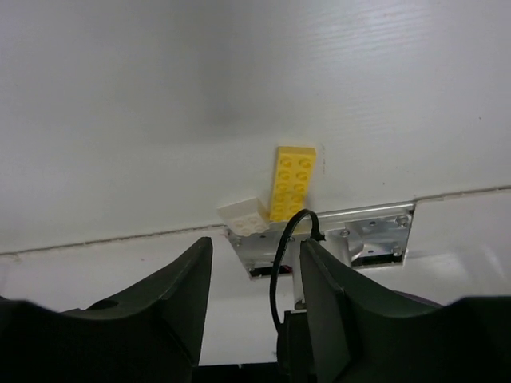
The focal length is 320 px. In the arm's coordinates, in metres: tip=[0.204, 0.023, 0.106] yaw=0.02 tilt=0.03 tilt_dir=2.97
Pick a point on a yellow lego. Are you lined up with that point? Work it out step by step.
Yellow lego: pixel (293, 182)
Going straight down, the gripper lands at: (260, 98)
Error right in the picture ≈ 0.030 m
Error up in the picture ≈ -0.081 m
Picture right, in the arm's axes = (cos(yaw), sin(yaw)) = (cos(0.02), sin(0.02)) = (1.000, 0.020)
Picture up, in the arm's axes = (-sin(yaw), cos(yaw)) = (-0.020, 1.000)
Move = error right × picture right + error up × picture up = 0.030 × (1.000, 0.020) + (-0.081) × (-0.020, 1.000) = (0.032, -0.080) m
New position = tip + move = (0.204, 0.023) + (0.032, -0.080) = (0.236, -0.057) m
Distance to move = √(0.032² + (-0.080)²) = 0.086 m
Lined up (within 0.02 m)? 0.086 ≥ 0.02, so no
